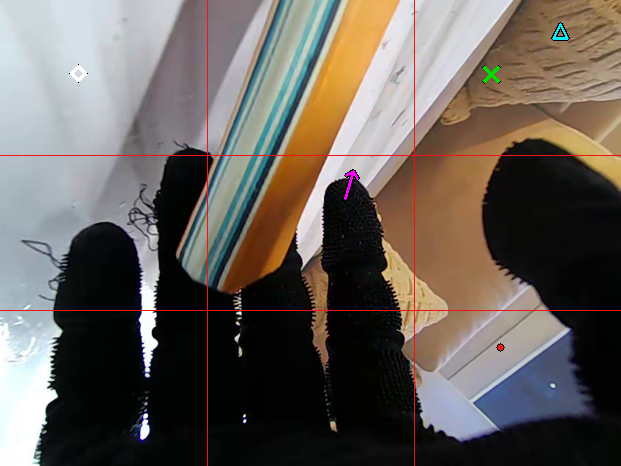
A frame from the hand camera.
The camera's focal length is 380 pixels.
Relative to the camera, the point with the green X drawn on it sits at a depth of 433 mm.
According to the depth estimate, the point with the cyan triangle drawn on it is 400 mm from the camera.
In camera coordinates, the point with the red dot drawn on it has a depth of 477 mm.
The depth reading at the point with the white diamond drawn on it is 77 mm.
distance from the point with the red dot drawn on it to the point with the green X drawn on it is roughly 318 mm
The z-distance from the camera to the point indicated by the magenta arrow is 309 mm.
